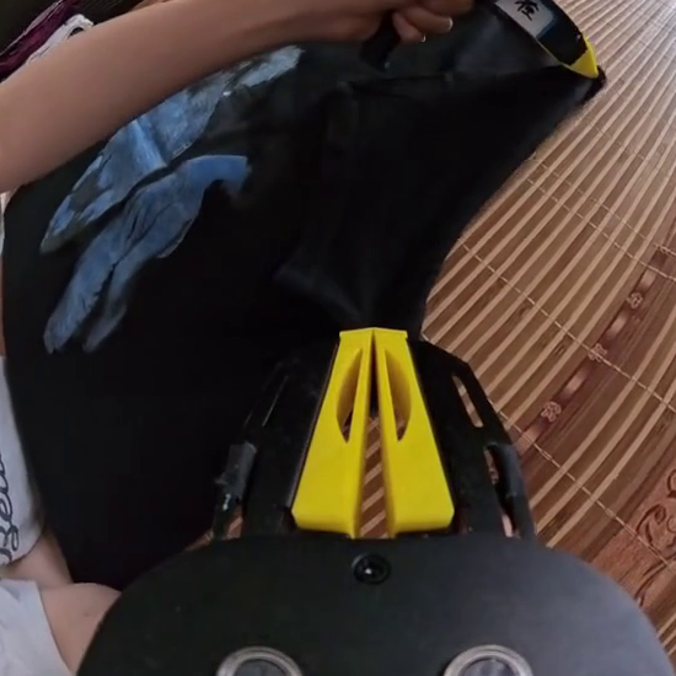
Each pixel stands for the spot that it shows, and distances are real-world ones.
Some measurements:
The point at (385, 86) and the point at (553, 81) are 7.1 inches apart.
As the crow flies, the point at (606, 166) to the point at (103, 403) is 22.6 inches.
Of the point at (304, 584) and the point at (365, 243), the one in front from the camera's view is the point at (304, 584).
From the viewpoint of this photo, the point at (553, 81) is 9.3 inches away.
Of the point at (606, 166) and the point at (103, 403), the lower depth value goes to the point at (606, 166).
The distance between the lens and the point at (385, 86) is 12.2 inches.
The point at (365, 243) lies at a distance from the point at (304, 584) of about 10.4 inches.
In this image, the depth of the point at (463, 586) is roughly 1.7 inches.
